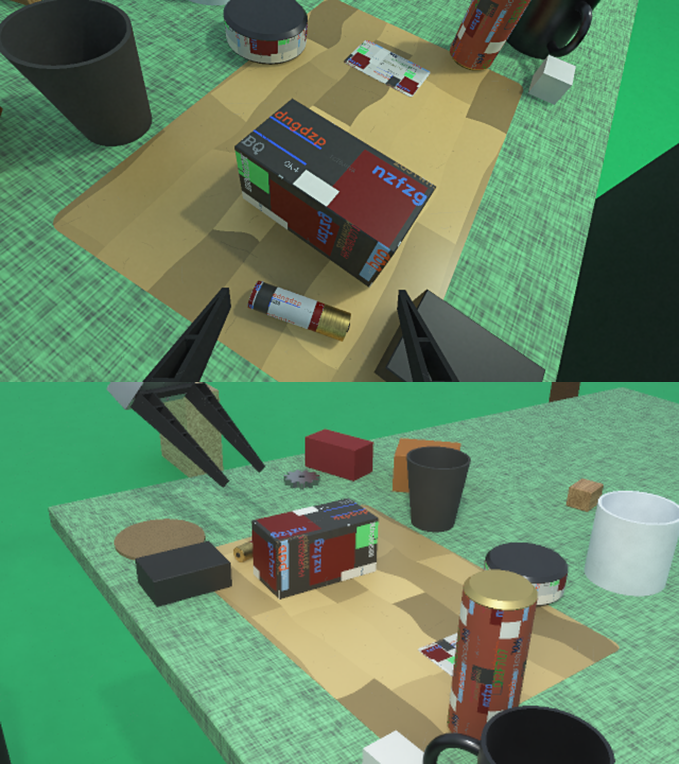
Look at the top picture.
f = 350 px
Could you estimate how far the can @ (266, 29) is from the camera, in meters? 0.337
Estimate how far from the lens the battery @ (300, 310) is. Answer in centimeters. 21.8
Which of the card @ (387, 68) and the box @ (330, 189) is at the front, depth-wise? box
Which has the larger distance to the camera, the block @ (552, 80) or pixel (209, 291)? block @ (552, 80)
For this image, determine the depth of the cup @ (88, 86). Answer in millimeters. 224
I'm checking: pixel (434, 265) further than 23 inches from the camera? no
